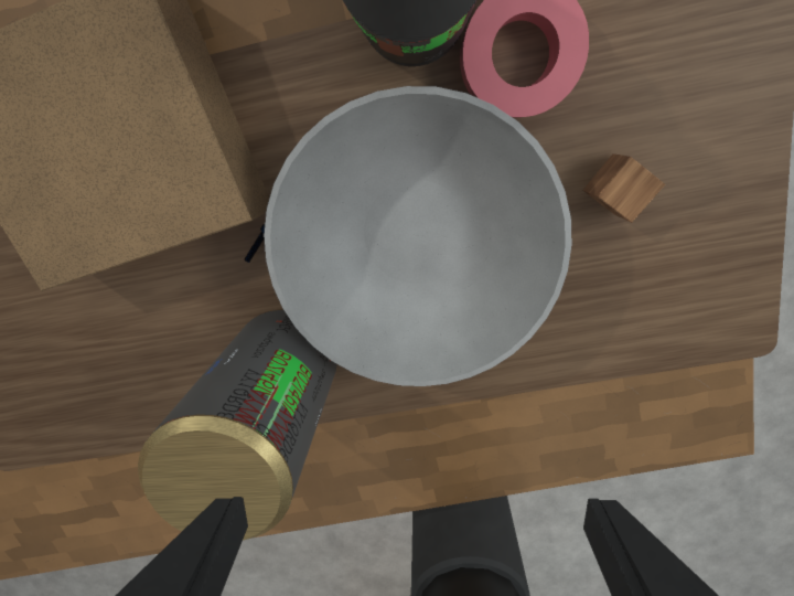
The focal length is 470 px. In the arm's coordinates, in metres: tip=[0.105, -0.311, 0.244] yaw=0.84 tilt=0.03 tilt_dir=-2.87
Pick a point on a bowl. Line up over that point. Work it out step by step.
Bowl: at (418, 236)
Spot straight below the gripper: (418, 257)
Gap right in the picture ~ 0.000 m
Gap up in the picture ~ 0.012 m
Picture right, in the arm's axes = (cos(yaw), sin(yaw)) = (cos(0.84), sin(0.84)) = (0.667, 0.745)
Picture up, in the arm's axes = (-sin(yaw), cos(yaw)) = (-0.745, 0.667)
Move = gap right * picture right + gap up * picture up = 0.000 * (0.667, 0.745) + 0.012 * (-0.745, 0.667) = (-0.009, 0.008) m
New position = tip + move = (0.105, -0.311) + (-0.009, 0.008) = (0.096, -0.303) m
Distance to move = sqrt((-0.009)**2 + 0.008**2) = 0.012 m
Lined up already (within 0.02 m)? 0.012 < 0.02, so yes
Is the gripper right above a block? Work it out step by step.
Block: at (623, 187)
Spot straight below the gripper: (418, 257)
Gap right in the picture ~ 0.104 m
Gap up in the picture ~ 0.042 m
Picture right, in the arm's axes = (cos(yaw), sin(yaw)) = (cos(0.84), sin(0.84)) = (0.667, 0.745)
Picture up, in the arm's axes = (-sin(yaw), cos(yaw)) = (-0.745, 0.667)
Move = gap right * picture right + gap up * picture up = 0.104 * (0.667, 0.745) + 0.042 * (-0.745, 0.667) = (0.038, 0.105) m
New position = tip + move = (0.105, -0.311) + (0.038, 0.105) = (0.143, -0.206) m
Distance to move = sqrt(0.038**2 + 0.105**2) = 0.112 m
Lined up (within 0.02 m)? 0.112 >= 0.02, so no
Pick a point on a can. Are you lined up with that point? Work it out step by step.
Can: at (240, 428)
Spot straight below the gripper: (418, 257)
Gap right in the picture ~ -0.070 m
Gap up in the picture ~ -0.039 m
Picture right, in the arm's axes = (cos(yaw), sin(yaw)) = (cos(0.84), sin(0.84)) = (0.667, 0.745)
Picture up, in the arm's axes = (-sin(yaw), cos(yaw)) = (-0.745, 0.667)
Move = gap right * picture right + gap up * picture up = -0.070 * (0.667, 0.745) + (-0.039) * (-0.745, 0.667) = (-0.018, -0.078) m
New position = tip + move = (0.105, -0.311) + (-0.018, -0.078) = (0.087, -0.389) m
Distance to move = sqrt((-0.018)**2 + (-0.078)**2) = 0.080 m
Lined up (within 0.02 m)? 0.080 >= 0.02, so no
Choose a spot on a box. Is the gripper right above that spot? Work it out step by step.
Box: at (115, 138)
Spot straight below the gripper: (418, 257)
Gap right in the picture ~ -0.147 m
Gap up in the picture ~ 0.070 m
Picture right, in the arm's axes = (cos(yaw), sin(yaw)) = (cos(0.84), sin(0.84)) = (0.667, 0.745)
Picture up, in the arm's axes = (-sin(yaw), cos(yaw)) = (-0.745, 0.667)
Move = gap right * picture right + gap up * picture up = -0.147 * (0.667, 0.745) + 0.070 * (-0.745, 0.667) = (-0.150, -0.063) m
New position = tip + move = (0.105, -0.311) + (-0.150, -0.063) = (-0.045, -0.374) m
Distance to move = sqrt((-0.150)**2 + (-0.063)**2) = 0.163 m
Lined up (within 0.02 m)? 0.163 >= 0.02, so no
